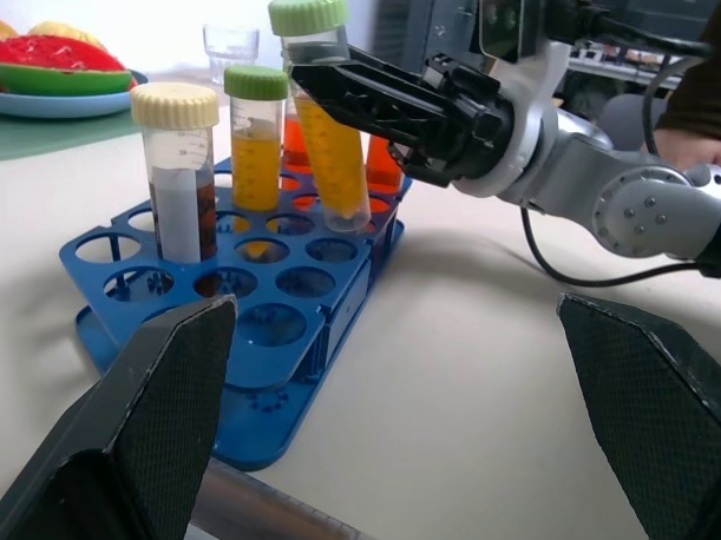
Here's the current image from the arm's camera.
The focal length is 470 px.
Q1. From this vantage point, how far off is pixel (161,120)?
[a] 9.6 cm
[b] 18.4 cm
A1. b

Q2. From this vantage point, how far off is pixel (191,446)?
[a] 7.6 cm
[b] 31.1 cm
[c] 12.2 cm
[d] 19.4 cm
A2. a

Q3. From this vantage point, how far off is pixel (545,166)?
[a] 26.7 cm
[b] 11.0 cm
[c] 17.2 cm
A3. a

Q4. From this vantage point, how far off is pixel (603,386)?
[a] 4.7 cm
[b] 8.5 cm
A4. b

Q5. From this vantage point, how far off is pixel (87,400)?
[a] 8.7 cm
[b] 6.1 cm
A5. b

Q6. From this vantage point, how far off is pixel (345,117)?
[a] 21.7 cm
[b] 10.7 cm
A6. a

